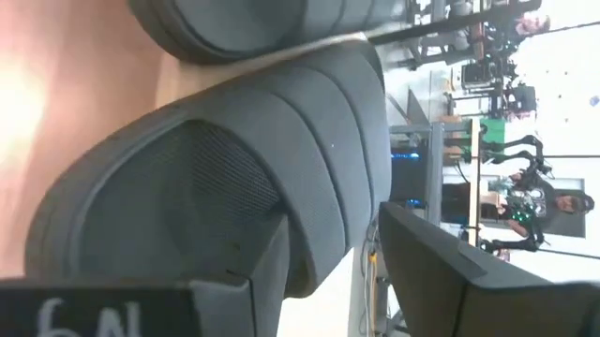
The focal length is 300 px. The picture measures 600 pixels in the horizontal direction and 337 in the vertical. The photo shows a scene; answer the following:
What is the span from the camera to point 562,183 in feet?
9.356

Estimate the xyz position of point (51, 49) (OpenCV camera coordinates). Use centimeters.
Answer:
(-10.5, -5.0, 12.7)

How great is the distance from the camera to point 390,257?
0.296ft

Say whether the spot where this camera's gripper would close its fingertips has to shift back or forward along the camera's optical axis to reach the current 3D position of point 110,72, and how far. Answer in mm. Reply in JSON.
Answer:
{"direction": "forward", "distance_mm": 37}

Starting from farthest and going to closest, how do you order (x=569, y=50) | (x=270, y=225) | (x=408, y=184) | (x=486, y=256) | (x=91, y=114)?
1. (x=569, y=50)
2. (x=408, y=184)
3. (x=91, y=114)
4. (x=270, y=225)
5. (x=486, y=256)

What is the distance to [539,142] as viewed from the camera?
2.859m

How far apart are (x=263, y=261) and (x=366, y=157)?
7.1 cm

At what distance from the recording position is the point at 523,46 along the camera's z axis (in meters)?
3.209

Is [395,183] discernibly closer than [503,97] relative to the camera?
Yes

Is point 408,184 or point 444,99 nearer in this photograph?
point 408,184

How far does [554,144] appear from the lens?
119.65 inches

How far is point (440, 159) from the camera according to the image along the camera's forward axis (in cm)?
270.9

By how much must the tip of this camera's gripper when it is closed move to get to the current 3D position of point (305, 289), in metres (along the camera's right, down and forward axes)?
(-0.009, 0.030, 0.010)

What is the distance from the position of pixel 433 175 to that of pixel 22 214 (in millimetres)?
2853

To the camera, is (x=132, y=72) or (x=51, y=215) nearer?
(x=51, y=215)

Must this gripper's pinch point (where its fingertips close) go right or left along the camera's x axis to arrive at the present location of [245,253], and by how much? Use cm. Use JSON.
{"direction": "left", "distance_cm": 2.3}

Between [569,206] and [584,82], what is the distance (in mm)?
1242

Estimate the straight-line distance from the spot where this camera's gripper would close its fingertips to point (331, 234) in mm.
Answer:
10

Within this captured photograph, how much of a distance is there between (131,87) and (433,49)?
12.243ft

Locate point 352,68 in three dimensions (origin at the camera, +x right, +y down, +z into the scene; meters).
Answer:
(0.022, -0.041, 0.127)

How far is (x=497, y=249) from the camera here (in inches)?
113.30

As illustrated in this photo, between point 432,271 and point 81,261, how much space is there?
87mm

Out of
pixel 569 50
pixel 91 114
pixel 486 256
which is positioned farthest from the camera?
pixel 569 50

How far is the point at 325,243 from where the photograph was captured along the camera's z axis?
0.114 m

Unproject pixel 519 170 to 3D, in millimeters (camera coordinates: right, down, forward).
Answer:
(2156, 36, 2958)

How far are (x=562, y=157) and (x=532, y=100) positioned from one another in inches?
26.07

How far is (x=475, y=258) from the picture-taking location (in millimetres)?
65
